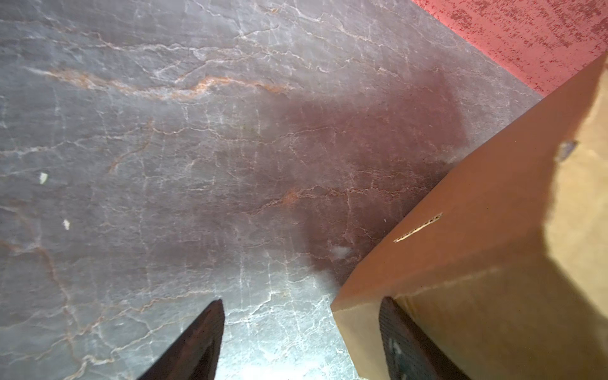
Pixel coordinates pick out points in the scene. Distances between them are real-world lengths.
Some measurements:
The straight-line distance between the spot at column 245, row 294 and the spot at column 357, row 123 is 0.195 m.
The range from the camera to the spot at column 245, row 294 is 0.157 m.
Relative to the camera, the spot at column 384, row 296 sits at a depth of 0.102 m.
